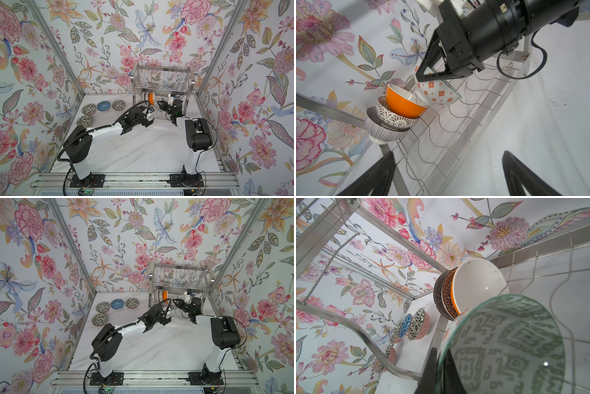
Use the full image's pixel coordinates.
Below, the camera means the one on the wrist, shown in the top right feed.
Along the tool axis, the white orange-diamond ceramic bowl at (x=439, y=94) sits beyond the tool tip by 4 inches.
